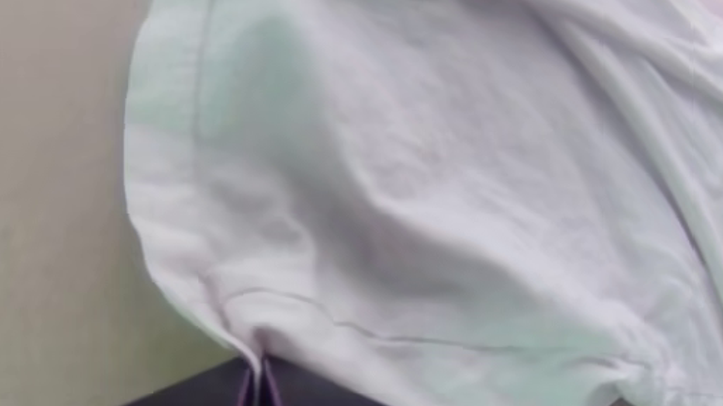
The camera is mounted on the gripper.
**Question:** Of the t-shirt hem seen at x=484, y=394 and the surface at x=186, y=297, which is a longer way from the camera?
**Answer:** t-shirt hem seen at x=484, y=394

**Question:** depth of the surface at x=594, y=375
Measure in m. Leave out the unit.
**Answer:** 0.149

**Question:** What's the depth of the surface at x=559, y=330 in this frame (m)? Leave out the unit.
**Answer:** 0.149

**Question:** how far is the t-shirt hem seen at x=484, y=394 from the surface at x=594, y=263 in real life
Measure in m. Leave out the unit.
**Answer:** 0.067

